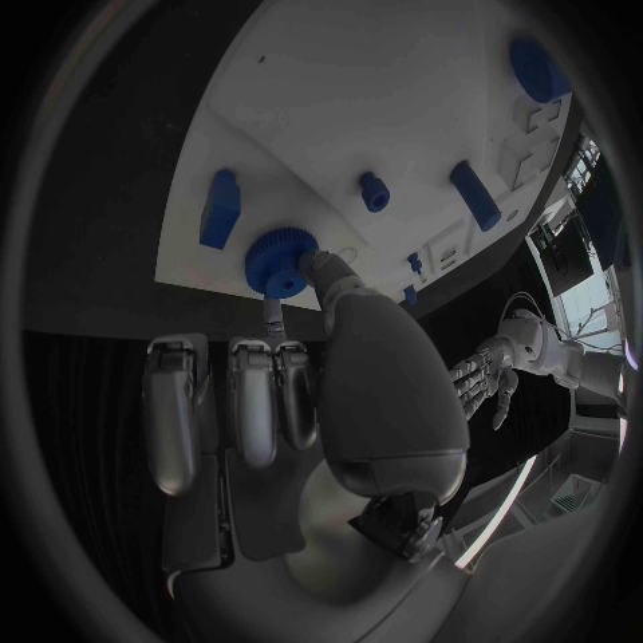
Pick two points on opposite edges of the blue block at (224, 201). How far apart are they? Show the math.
Actual span ≈ 3.2 cm
Endpoints: (212, 246), (233, 171)
Apparent span = √((233 - 212)² + (246 - 171)²) = 78 px
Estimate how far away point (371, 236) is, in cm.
12.9
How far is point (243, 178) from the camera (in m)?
0.077
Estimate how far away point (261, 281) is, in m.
0.133
